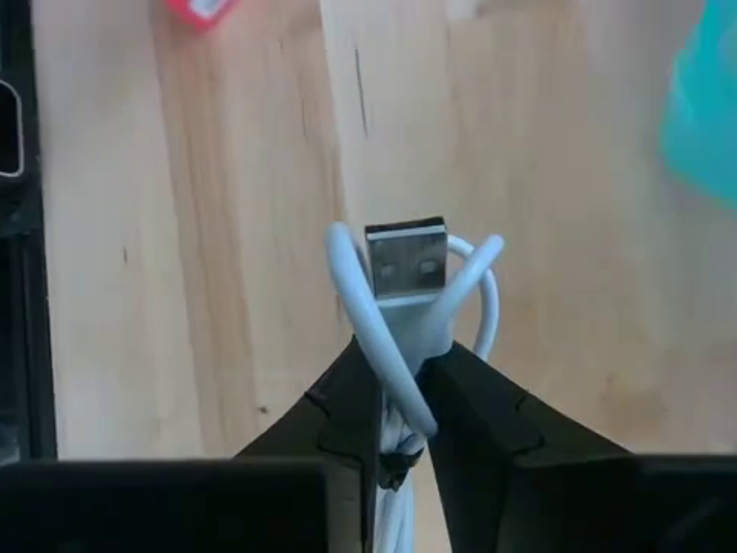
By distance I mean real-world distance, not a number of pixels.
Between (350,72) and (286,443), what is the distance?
16.2 cm

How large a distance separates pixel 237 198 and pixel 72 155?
0.291 ft

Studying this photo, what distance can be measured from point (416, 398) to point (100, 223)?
7.39 inches

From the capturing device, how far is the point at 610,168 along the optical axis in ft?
0.536

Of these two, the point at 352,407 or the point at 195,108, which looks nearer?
the point at 352,407

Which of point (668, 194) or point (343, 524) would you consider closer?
point (343, 524)

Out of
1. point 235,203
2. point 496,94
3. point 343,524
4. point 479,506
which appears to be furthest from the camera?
point 235,203

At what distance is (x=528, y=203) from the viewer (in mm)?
169

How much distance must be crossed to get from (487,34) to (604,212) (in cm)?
7.5

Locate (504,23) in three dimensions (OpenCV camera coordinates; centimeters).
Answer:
(4.8, -8.9, 17.6)

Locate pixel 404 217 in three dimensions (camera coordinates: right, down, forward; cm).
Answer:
(1.3, -2.1, 18.1)

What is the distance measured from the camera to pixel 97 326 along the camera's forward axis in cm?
21.3

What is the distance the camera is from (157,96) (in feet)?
0.703

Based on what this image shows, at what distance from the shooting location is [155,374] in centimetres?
20.4

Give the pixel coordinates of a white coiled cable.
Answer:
[410, 300]

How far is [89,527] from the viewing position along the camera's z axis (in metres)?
0.036

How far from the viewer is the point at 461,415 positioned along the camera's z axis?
0.244ft

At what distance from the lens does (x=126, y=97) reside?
21.8 centimetres
